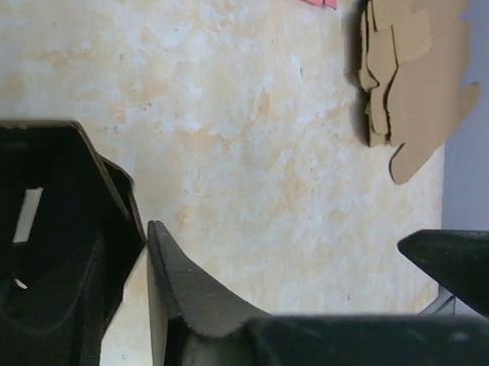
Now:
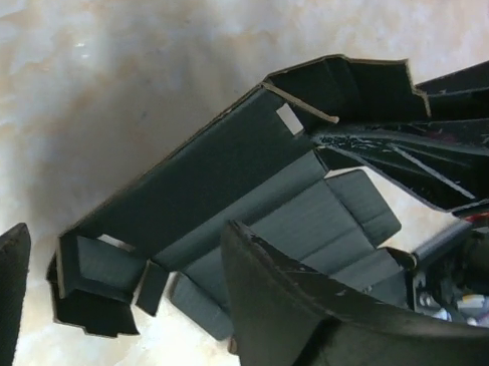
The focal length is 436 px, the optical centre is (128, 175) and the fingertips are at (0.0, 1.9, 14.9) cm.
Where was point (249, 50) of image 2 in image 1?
[203, 150]
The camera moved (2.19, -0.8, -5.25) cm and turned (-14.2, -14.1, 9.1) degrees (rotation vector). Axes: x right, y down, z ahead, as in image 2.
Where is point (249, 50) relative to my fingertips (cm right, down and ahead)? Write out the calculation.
Same point in image 1: (203, 150)
Lens distortion: small
With the camera's turn undone = (203, 150) rotated by (14.2, 14.1, -9.1) degrees = (313, 8)
Disparity in x = 313 − 249 = 64 px
Pixels from centre = 313 − 128 = 185 px
Depth = (focal length × move right − pixels from centre × move ahead) / disparity = (436 × 2.19 − 185 × (-5.25)) / 64 = (954.84 − (-971.25)) / 64 = 1926.09 / 64 = 30.1 cm
Right of the camera = (x − centre x) × depth / focal length = (249 − 128) × 30.1 / 436 = 8.4 cm
Down from the camera = (y − centre y) × depth / focal length = (50 − 175) × 30.1 / 436 = -8.6 cm
Offset = (right, down, depth) − fingertips = (8.4, -8.6, 30.1) − (0.0, 1.9, 14.9) = (8.4, -10.5, 15.2) cm
If I closed now, would that point be between the fingertips? no
